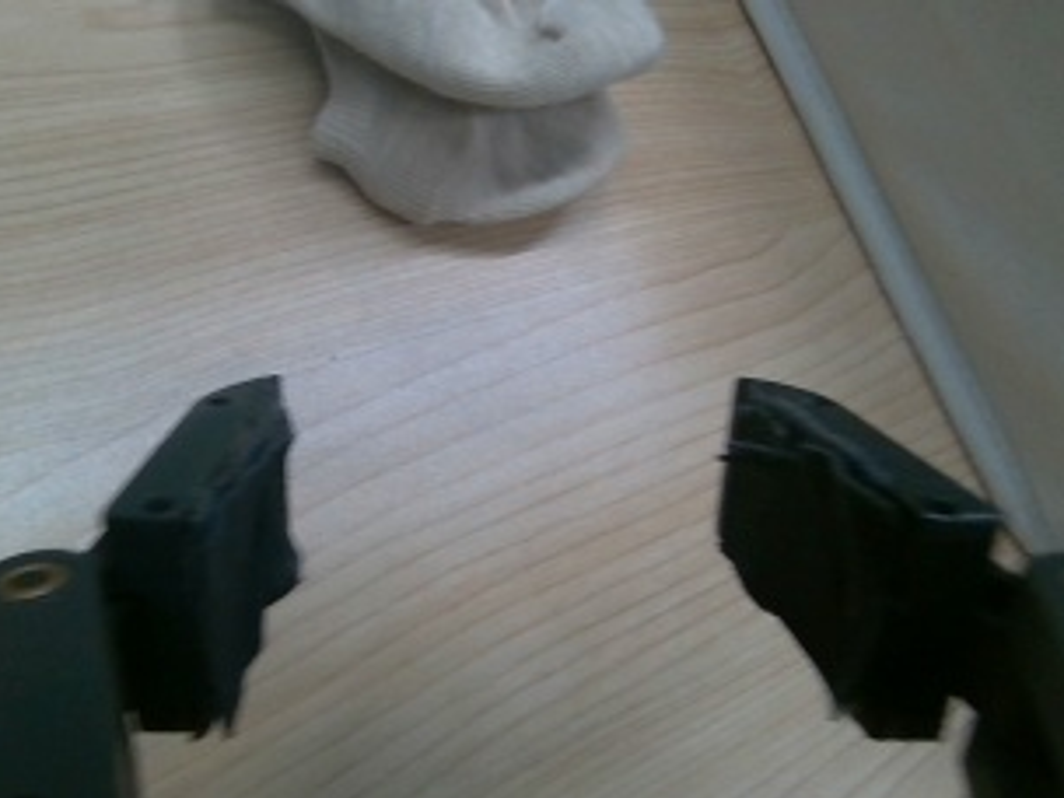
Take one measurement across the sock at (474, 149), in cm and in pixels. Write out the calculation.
Actual size ≈ 6.4 cm
Endpoints: (320, 117), (604, 177)
Size in the image = √((604 - 320)² + (177 - 117)²) = 290 px
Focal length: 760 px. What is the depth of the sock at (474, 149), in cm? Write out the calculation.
Distance from the camera = focal length × actual size / size in the image = 760 × 6.4 / 290 = 16.8 cm
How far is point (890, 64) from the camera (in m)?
0.19
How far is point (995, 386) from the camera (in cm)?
18.2
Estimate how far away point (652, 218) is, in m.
0.19
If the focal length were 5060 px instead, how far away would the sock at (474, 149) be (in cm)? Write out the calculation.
Distance from the camera = focal length × actual size / size in the image = 5060 × 6.4 / 290 = 111.7 cm
